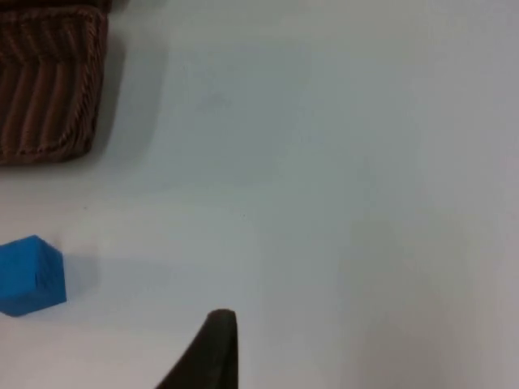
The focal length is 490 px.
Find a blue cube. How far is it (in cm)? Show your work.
Location: (32, 276)
Edge pixels: (33, 236), (33, 311)
Apparent size = 311 - 236 = 75 px
True size: about 6.8 cm
Depth = focal length * true size / apparent size = 490 * 6.8 / 75 = 44.4 cm
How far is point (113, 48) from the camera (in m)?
0.59
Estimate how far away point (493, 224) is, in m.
0.43
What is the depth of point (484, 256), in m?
0.42
